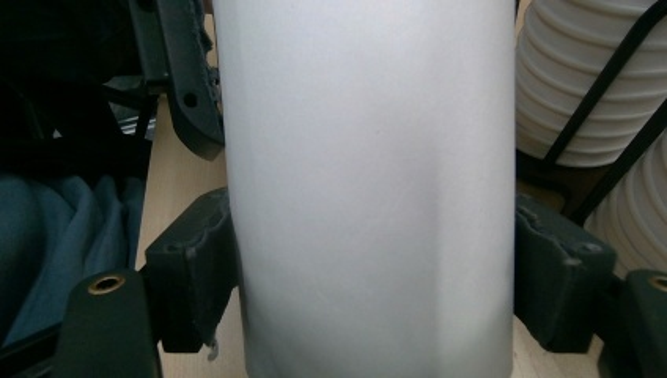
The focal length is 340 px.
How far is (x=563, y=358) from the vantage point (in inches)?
6.78

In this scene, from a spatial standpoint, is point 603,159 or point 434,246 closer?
point 434,246

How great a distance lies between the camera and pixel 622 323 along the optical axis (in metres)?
0.059

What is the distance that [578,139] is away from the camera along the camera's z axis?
19.4 cm

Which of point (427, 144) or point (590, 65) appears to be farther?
point (590, 65)

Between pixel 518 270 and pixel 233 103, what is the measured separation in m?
0.073

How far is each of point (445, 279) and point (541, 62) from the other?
16.9cm

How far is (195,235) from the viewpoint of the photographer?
6.8 centimetres

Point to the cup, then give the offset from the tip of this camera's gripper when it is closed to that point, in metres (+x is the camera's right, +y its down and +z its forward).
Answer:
(370, 181), offset (-0.002, -0.008, -0.053)

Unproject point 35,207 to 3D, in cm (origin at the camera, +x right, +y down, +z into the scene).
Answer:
(-21.5, 1.3, 24.5)

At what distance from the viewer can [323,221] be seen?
62mm

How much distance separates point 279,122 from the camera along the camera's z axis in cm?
6.2

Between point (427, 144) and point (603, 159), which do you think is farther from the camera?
point (603, 159)

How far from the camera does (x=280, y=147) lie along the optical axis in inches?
2.46

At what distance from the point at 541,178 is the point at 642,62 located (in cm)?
8.5

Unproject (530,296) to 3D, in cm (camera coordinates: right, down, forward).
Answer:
(4.3, 2.4, 7.4)

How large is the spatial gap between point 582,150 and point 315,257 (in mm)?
206

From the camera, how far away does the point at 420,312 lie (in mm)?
63
